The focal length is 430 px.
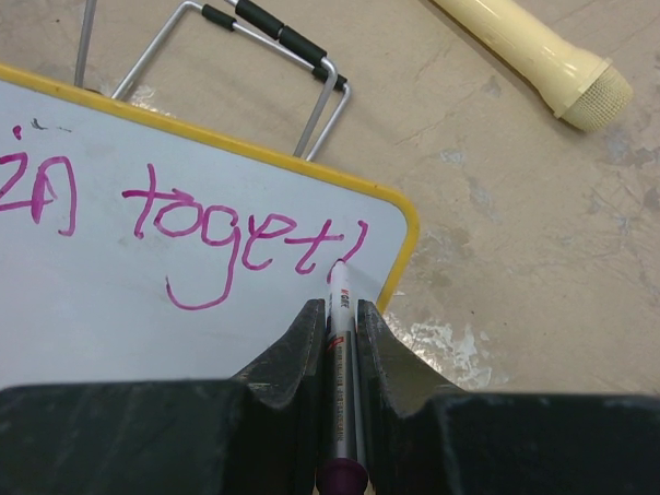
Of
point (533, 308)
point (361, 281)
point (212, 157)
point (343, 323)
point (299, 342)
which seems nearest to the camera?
point (299, 342)

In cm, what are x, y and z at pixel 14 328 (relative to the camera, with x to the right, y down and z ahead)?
(-15.8, 4.1, 21.8)

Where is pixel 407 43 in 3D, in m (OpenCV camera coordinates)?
(0.062, -0.164, 0.345)

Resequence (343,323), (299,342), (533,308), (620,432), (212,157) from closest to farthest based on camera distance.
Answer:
(620,432) → (299,342) → (343,323) → (212,157) → (533,308)

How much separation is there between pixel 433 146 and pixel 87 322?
25.7cm

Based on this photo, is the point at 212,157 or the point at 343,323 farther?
the point at 212,157

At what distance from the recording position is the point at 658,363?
0.992 ft

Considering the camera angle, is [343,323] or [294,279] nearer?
[343,323]

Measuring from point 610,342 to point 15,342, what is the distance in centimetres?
37.7

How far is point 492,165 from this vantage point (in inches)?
12.89

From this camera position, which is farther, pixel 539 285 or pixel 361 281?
pixel 539 285

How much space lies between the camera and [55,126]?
18.0 centimetres

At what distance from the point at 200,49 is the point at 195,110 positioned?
5.2 cm

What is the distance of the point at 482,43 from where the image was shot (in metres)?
0.346

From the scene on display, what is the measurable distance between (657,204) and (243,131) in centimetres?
32.6

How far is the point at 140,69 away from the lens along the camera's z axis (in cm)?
33.5

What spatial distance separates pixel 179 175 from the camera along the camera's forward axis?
0.188 metres

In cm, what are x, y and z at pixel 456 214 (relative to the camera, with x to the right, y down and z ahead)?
(9.5, -2.4, 32.0)

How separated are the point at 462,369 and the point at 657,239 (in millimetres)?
185

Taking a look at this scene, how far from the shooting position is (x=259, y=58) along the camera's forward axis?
1.117 feet

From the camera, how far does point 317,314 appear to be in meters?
0.125

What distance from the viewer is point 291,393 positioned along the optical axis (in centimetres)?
7.0

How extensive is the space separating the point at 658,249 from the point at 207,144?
336mm
